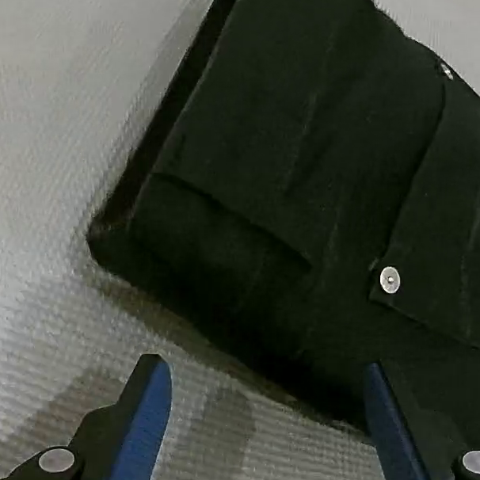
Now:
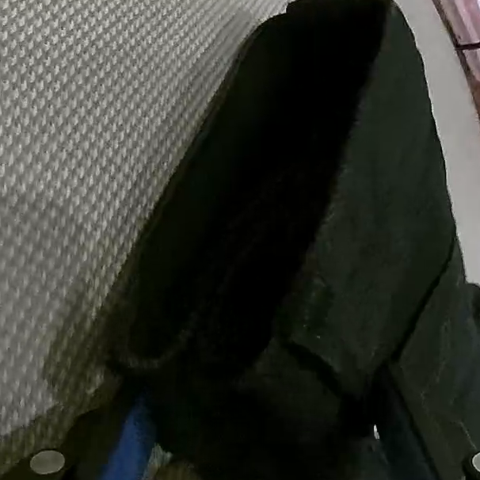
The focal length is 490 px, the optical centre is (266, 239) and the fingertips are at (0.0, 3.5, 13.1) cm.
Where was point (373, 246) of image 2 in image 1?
[262, 97]
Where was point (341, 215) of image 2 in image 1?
[213, 80]
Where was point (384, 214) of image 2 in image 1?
[278, 69]
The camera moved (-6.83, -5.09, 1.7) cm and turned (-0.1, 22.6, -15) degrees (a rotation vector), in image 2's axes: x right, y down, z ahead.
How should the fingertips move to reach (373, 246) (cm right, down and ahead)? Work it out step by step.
Same point in image 1: (262, 97)
Lens distortion: small
Corrected for the turn = (262, 97) rotated by (0.1, -22.6, 15) degrees = (102, 64)
Parallax in x = 102 − 373 = -271 px
Pixels from centre = 102 − 266 = -164 px
Depth = (focal length × move right − pixels from centre × move ahead) ÷ parallax = (490 × (-6.83) − (-164) × 1.7) ÷ (-271) = (-3346.7 − (-278.8)) ÷ (-271) = -3067.9 ÷ (-271) = 11.3 cm
Right of the camera = (x − centre x) × depth ÷ focal length = (373 − 266) × 11.3 ÷ 490 = 2.5 cm
Down from the camera = (y − centre y) × depth ÷ focal length = (246 − 239) × 11.3 ÷ 490 = 0.2 cm
Offset = (right, down, depth) − fingertips = (2.5, 0.2, 11.3) − (0.0, 3.5, 13.1) = (2.5, -3.3, -1.8) cm
Between the fingers? no
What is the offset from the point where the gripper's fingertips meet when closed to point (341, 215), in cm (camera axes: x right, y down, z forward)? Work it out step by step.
Same point in image 1: (213, 80)
Lens distortion: small
Corrected for the turn = (213, 80) rotated by (0.1, -22.6, 15) degrees = (51, 25)
Parallax in x = 51 − 341 = -290 px
Pixels from centre = 51 − 266 = -215 px
Depth = (focal length × move right − pixels from centre × move ahead) ÷ parallax = (490 × (-6.83) − (-215) × 1.7) ÷ (-290) = (-3346.7 − (-365.5)) ÷ (-290) = -2981.2 ÷ (-290) = 10.3 cm
Right of the camera = (x − centre x) × depth ÷ focal length = (341 − 266) × 10.3 ÷ 490 = 1.6 cm
Down from the camera = (y − centre y) × depth ÷ focal length = (215 − 239) × 10.3 ÷ 490 = -0.5 cm
Offset = (right, down, depth) − fingertips = (1.6, -0.5, 10.3) − (0.0, 3.5, 13.1) = (1.6, -4.0, -2.8) cm
Between the fingers? no
